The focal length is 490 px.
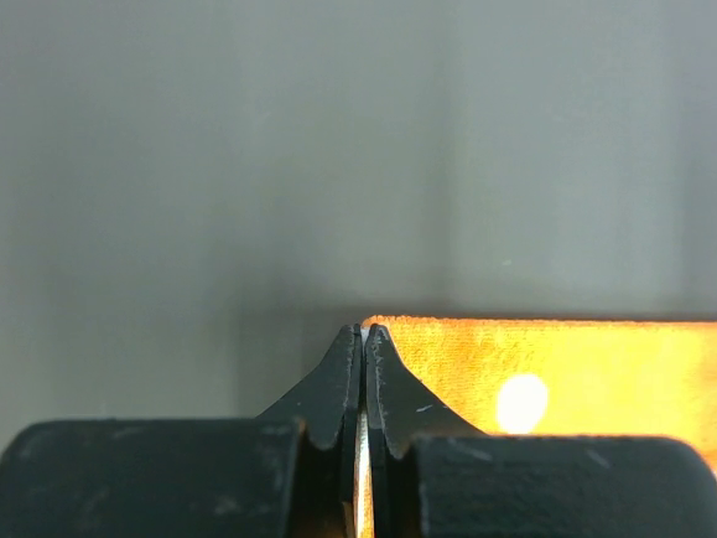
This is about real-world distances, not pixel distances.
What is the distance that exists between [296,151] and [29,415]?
0.349 ft

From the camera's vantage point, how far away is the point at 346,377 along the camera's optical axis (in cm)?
10.1

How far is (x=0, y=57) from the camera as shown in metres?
0.124

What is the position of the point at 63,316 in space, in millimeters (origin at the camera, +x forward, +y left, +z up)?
(129, 79, -13)

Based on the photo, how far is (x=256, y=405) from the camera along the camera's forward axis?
15.1 centimetres

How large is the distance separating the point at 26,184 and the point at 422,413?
117mm

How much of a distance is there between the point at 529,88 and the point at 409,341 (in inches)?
4.76

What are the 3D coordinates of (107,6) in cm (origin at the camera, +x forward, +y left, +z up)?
(13.5, 7.0, 7.3)

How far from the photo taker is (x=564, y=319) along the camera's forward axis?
0.210 m

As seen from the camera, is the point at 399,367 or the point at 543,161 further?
the point at 543,161

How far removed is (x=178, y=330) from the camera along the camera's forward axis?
0.141 meters

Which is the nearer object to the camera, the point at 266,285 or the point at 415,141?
the point at 266,285

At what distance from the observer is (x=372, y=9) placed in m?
0.172

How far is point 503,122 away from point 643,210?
95 millimetres

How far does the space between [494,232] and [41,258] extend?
0.507ft

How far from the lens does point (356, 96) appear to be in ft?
0.553

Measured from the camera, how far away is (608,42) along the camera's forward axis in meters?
0.228

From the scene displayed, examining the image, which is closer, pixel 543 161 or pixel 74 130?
pixel 74 130

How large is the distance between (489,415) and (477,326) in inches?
1.37

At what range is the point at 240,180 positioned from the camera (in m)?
0.150

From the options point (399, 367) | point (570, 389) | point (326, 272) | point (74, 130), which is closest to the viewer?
point (399, 367)

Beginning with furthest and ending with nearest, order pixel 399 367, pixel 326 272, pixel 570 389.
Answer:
pixel 570 389, pixel 326 272, pixel 399 367

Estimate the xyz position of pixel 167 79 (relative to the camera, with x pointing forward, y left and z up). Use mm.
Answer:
(142, 56, 55)
